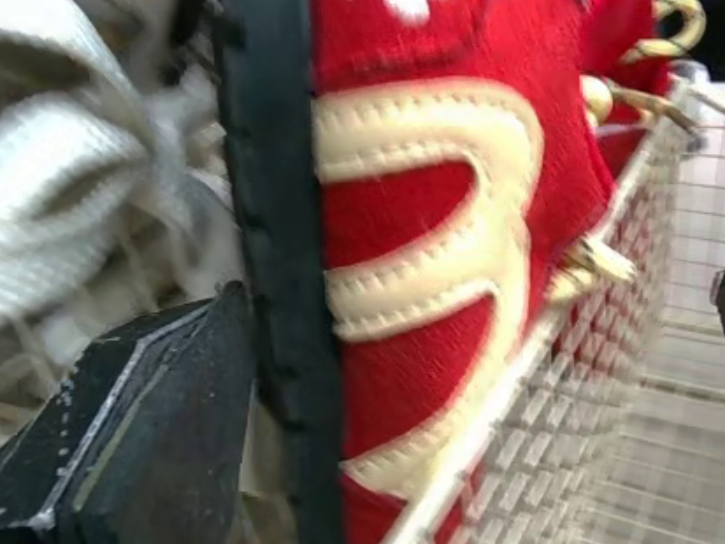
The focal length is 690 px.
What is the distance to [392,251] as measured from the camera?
0.345 feet

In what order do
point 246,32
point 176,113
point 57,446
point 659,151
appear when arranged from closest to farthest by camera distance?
point 57,446, point 246,32, point 176,113, point 659,151

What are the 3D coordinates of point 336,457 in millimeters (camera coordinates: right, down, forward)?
(-4, 32, 123)

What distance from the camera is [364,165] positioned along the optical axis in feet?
0.326

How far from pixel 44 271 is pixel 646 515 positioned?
0.763 ft

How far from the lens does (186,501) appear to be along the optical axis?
0.073 metres

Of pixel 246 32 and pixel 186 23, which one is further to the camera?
pixel 186 23

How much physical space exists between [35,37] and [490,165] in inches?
2.72

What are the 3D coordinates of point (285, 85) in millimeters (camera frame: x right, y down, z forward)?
(-10, -26, 94)

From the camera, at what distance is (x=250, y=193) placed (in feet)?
0.324

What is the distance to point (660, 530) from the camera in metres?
0.246

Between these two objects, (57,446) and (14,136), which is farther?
(14,136)

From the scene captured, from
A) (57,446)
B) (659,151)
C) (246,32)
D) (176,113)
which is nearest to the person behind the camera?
(57,446)

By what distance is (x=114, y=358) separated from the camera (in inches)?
2.84

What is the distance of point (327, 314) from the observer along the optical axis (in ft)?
0.363

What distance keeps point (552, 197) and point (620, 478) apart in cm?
19.2

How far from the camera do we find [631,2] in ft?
0.623

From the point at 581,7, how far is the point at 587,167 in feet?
0.092

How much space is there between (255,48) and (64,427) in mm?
53

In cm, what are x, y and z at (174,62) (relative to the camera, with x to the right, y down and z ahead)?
(-3.7, -4.2, 14.0)

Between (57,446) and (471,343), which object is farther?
(471,343)

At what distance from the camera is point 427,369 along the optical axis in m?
0.115
